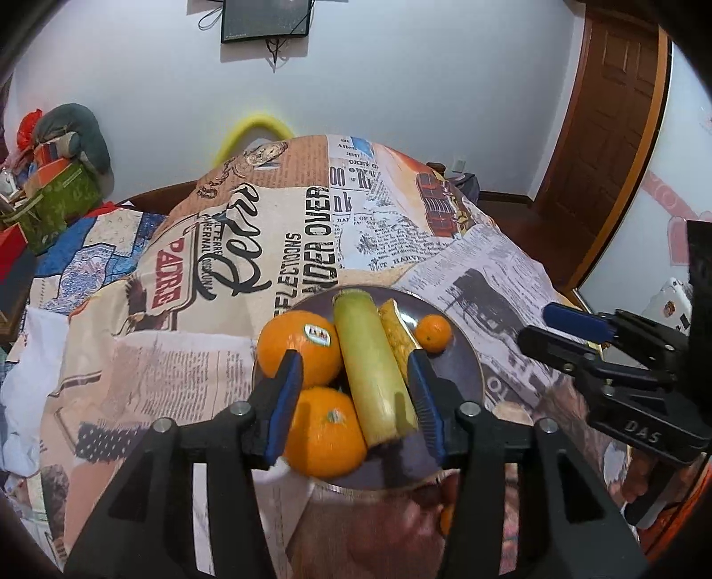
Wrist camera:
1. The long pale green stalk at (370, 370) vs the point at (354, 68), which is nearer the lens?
long pale green stalk at (370, 370)
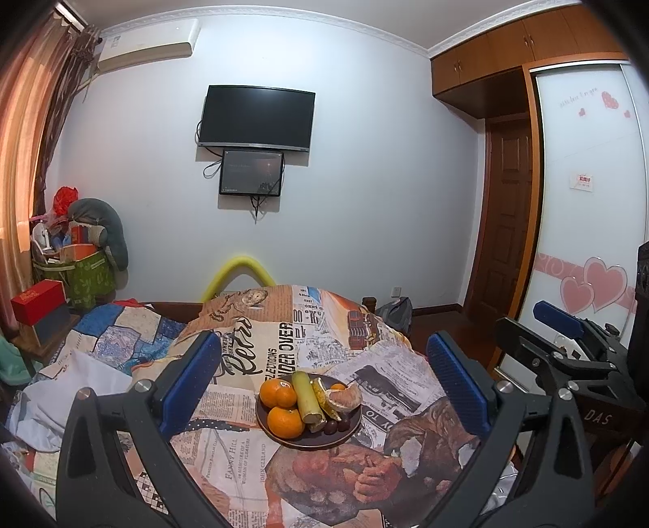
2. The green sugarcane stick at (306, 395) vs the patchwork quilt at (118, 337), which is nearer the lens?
green sugarcane stick
